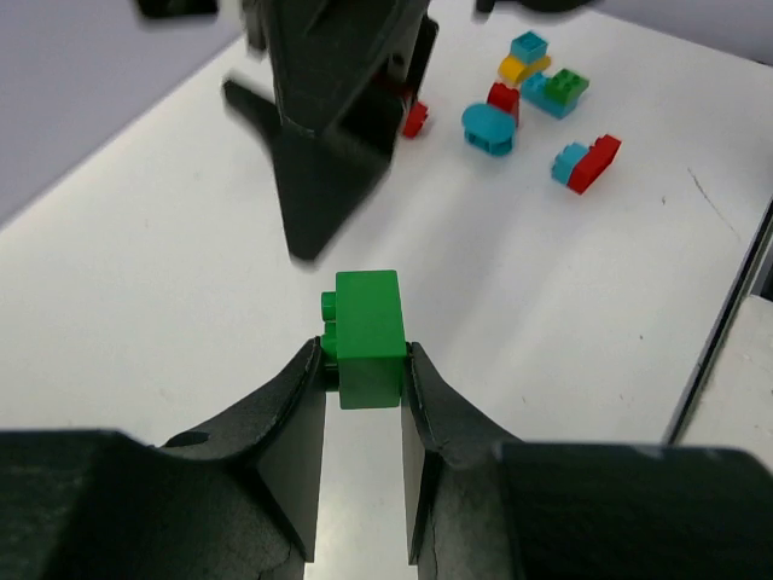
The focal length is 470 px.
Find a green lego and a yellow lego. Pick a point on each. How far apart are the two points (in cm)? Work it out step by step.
Green lego: at (364, 338), depth ≈ 14.1 cm
Yellow lego: at (513, 71), depth ≈ 58.6 cm
Difference in the image plane ≈ 33.4 cm
Depth difference = 58.6 − 14.1 = 44.5 cm
Distance = √(difference in the image plane² + depth difference²) = √(33.4² + 44.5²) = 55.6 cm
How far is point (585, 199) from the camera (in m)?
0.507
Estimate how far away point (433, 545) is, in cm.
6.5
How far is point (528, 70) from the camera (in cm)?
58.7
